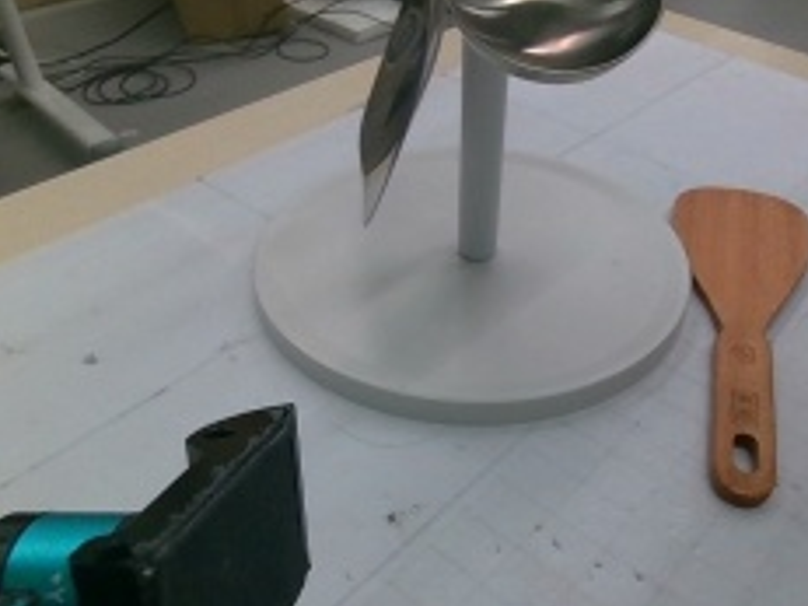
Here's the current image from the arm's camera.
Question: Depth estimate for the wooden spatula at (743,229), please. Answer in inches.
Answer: 15.9 inches.

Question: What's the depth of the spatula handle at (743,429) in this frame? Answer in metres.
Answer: 0.302 metres.

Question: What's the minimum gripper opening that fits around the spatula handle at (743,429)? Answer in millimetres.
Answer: 24 millimetres.

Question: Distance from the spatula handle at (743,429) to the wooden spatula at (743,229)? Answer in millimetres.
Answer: 150 millimetres.

